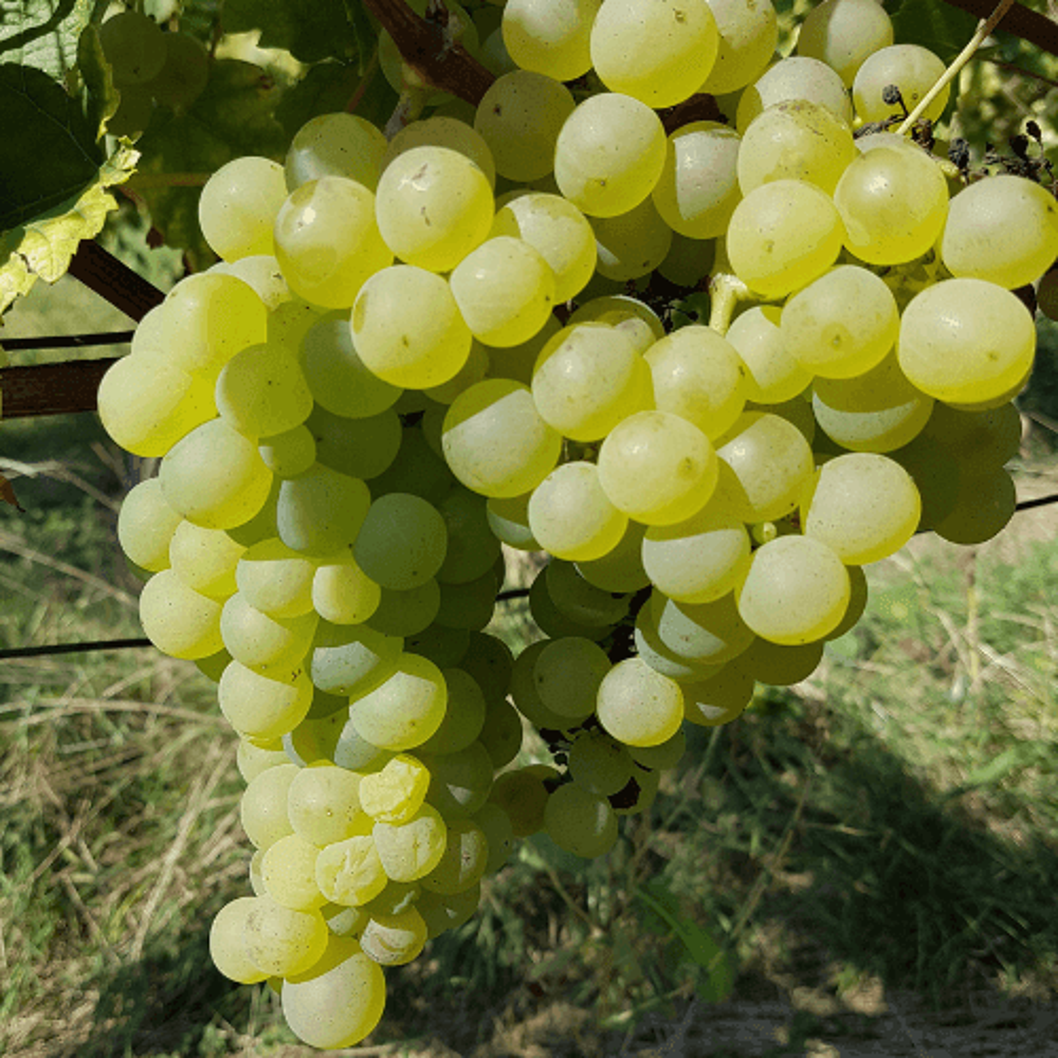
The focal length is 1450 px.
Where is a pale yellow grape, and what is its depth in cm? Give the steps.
Pixel: (965, 341)
Opposite edges: (898, 343), (1035, 339)
Size in the image = √((1035 − 898)² + (343 − 339)²) = 137 px
Actual size ≈ 1.8 cm
Depth = focal length × actual size ÷ size in the image = 1450 × 1.8 ÷ 137 = 19.1 cm
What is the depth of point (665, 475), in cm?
19.0
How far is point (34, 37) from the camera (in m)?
0.239
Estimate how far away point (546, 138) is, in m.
0.208
